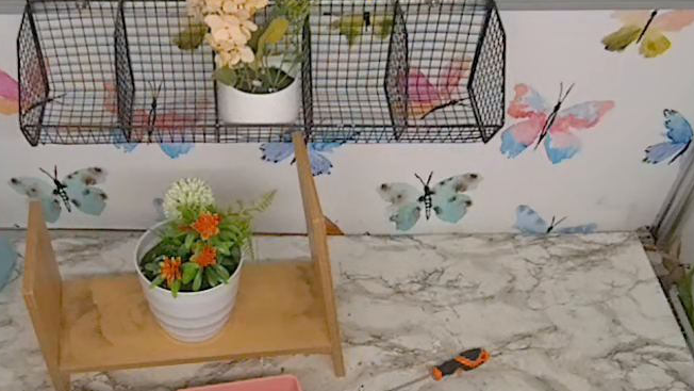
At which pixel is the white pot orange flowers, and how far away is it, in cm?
(191, 260), 90.1 cm
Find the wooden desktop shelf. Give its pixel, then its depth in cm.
(92, 321), 103.5 cm
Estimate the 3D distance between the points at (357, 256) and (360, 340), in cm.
16.2
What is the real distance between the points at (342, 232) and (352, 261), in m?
0.07
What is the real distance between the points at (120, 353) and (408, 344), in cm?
39.4
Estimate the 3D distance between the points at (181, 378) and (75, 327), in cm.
15.4
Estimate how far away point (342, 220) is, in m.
1.25
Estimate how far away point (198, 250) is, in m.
0.88
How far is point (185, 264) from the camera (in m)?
0.90
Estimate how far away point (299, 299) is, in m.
1.06
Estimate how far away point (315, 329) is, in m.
1.02
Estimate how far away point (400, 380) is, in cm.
106.7
